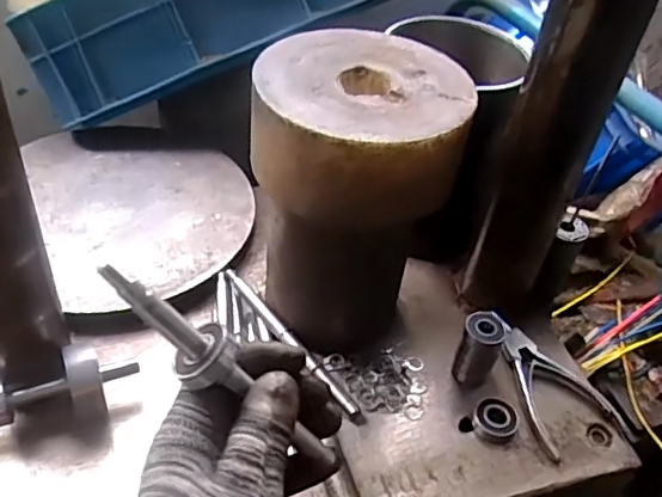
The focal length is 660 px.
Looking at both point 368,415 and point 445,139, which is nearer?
point 445,139

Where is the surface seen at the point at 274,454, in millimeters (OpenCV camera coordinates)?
(-24, 87, 281)

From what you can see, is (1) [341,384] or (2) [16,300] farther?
(1) [341,384]

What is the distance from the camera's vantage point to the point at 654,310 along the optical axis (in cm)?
65.0

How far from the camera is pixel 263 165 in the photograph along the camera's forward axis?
0.438 metres

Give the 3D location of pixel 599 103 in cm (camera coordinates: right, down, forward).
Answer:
(18.6, -10.1, 46.0)

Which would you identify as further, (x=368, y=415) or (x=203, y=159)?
(x=203, y=159)

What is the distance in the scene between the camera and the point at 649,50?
1.316m

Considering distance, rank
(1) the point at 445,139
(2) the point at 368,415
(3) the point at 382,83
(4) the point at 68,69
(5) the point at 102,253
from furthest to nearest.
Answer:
(4) the point at 68,69, (5) the point at 102,253, (2) the point at 368,415, (3) the point at 382,83, (1) the point at 445,139

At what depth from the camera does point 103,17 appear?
64.2cm

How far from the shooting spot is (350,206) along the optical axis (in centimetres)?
42.1

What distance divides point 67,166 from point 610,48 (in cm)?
50.1

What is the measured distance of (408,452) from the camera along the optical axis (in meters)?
0.483

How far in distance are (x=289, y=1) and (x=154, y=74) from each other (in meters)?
0.155

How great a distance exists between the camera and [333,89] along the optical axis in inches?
16.78

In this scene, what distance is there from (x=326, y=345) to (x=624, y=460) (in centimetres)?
23.8

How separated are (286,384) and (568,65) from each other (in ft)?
0.948

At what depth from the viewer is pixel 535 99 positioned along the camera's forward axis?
1.519 ft

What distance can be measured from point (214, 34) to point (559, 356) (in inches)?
17.69

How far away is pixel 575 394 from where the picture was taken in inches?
20.85

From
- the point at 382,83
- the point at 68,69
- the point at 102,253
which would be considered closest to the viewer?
the point at 382,83

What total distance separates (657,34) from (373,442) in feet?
3.821

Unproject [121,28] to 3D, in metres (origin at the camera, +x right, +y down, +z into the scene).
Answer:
(-0.204, -0.215, 0.646)
